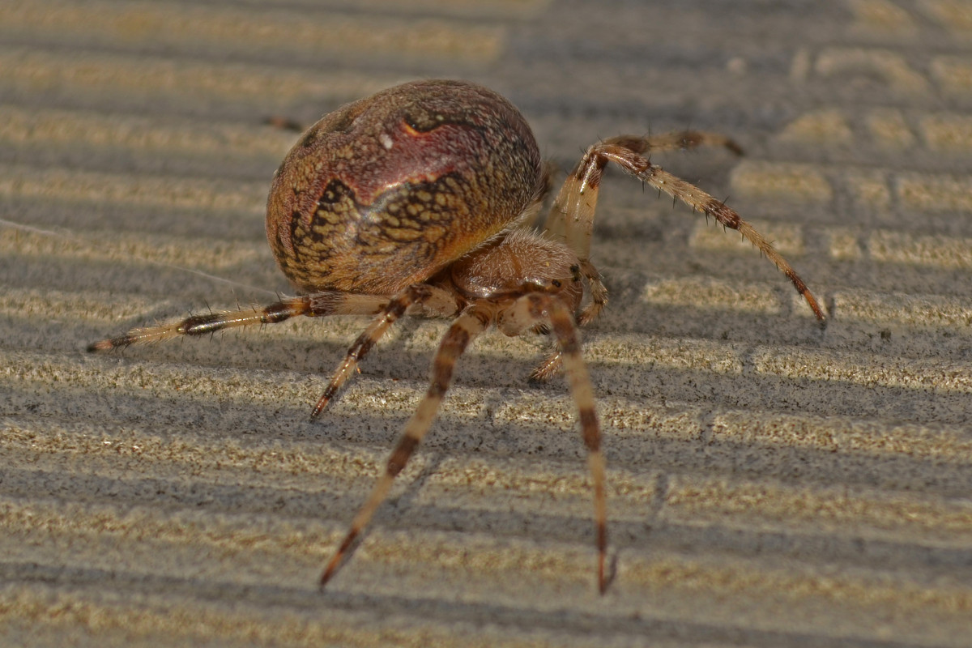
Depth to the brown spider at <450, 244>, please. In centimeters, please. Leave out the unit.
5.5
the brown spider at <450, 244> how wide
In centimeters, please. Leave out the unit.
3.0
